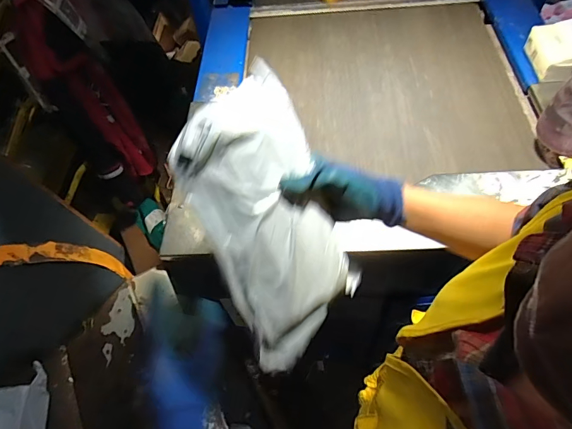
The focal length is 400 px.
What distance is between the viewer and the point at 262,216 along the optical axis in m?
0.475

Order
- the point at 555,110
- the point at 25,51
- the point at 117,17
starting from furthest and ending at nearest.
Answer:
1. the point at 117,17
2. the point at 25,51
3. the point at 555,110

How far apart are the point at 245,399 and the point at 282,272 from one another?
98.8 centimetres

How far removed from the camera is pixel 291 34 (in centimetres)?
105.9

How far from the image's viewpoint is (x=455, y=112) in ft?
2.842

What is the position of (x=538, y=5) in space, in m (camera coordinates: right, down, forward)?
(0.660, -0.546, 1.035)

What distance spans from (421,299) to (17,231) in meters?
1.300

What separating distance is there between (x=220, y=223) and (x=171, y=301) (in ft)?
0.876

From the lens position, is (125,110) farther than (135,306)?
Yes

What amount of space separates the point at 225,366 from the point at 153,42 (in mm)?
1482

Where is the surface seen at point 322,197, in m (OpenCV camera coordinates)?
(0.046, -0.021, 0.501)

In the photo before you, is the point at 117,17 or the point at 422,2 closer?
the point at 422,2

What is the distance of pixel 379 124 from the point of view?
33.03 inches

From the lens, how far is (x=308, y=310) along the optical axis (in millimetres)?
498

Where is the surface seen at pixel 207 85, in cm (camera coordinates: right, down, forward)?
(-18.4, -30.2, 92.3)

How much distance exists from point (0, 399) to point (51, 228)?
3.006 feet

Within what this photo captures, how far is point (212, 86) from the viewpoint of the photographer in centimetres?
92.8

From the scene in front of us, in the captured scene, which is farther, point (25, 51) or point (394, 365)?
point (25, 51)

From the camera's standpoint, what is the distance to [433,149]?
823 mm

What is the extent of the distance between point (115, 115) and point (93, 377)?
90.3cm

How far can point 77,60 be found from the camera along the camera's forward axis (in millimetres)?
1149

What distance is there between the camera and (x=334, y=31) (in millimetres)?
1065

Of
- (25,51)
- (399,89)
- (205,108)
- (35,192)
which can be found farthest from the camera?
(35,192)
